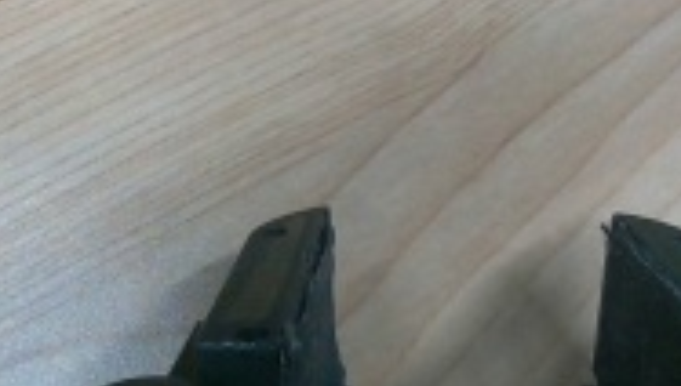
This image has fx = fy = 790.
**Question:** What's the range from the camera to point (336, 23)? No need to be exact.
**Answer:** 133 mm

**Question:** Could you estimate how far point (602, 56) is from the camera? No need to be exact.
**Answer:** 129 mm

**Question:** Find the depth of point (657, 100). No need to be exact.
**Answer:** 126 mm

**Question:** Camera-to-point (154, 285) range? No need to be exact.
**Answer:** 115 mm

